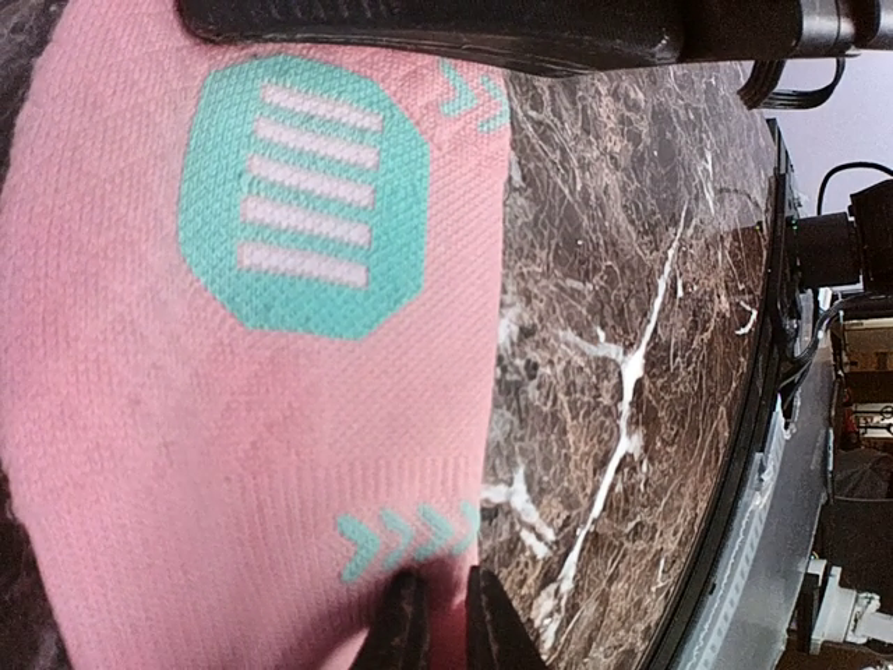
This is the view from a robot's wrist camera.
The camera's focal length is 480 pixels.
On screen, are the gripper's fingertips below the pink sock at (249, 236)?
Yes.

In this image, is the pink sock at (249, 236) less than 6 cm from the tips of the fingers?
No.

